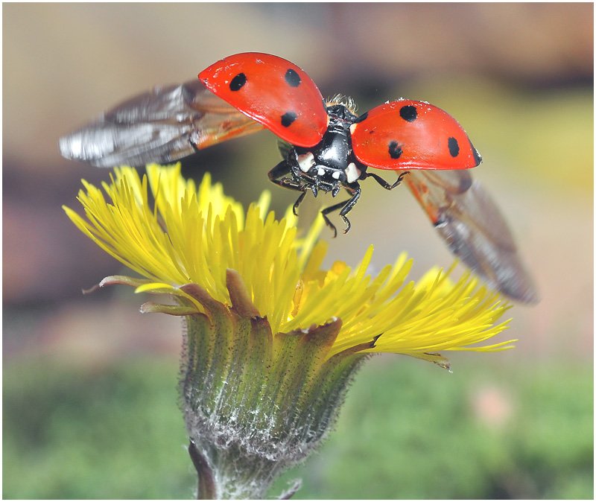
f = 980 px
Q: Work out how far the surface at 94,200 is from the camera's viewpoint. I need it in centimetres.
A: Close to 4.0 centimetres.
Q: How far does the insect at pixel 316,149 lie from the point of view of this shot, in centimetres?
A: About 4.1 centimetres from the camera.
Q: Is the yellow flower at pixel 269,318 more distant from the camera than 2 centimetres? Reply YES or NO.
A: YES
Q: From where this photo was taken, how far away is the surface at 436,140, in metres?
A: Close to 0.040 metres.
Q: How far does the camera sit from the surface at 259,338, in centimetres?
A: Depth: 3.8 centimetres.
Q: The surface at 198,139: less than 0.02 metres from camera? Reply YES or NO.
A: NO
